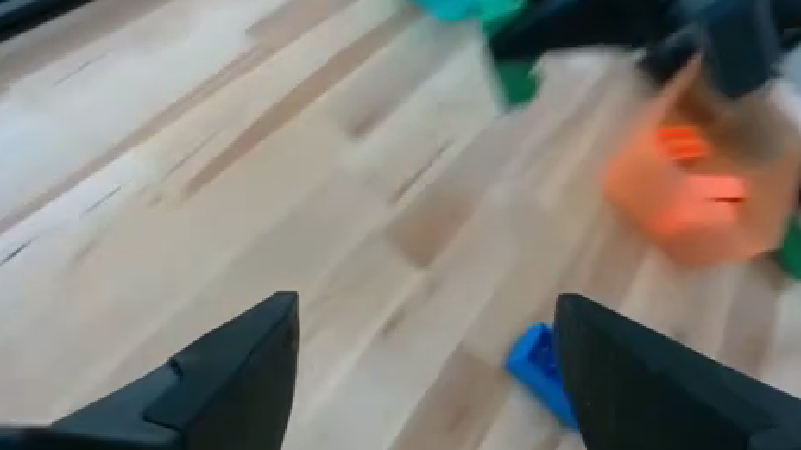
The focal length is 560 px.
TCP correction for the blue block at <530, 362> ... Right by 7.6 cm; down by 13.9 cm
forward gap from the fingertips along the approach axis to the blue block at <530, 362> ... 19.2 cm
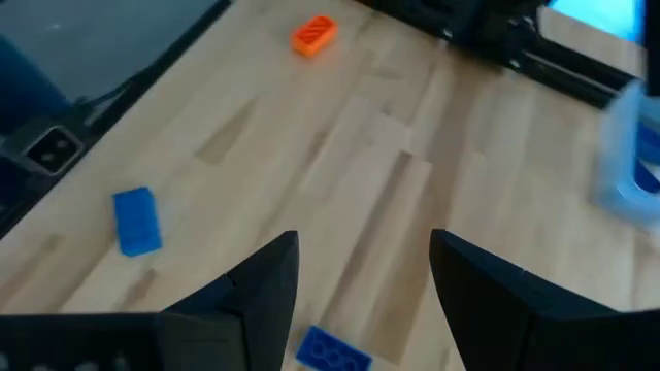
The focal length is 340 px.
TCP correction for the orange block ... Left by 4.4 cm; up by 8.8 cm
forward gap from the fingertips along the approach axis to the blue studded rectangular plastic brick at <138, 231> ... 19.3 cm
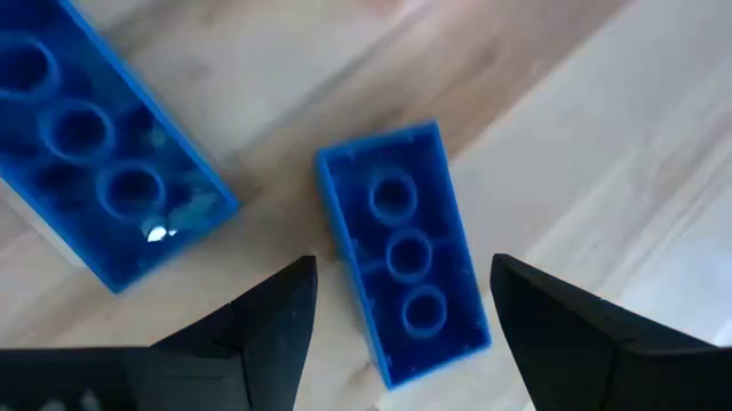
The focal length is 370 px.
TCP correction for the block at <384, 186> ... Left by 0.8 cm; up by 2.6 cm
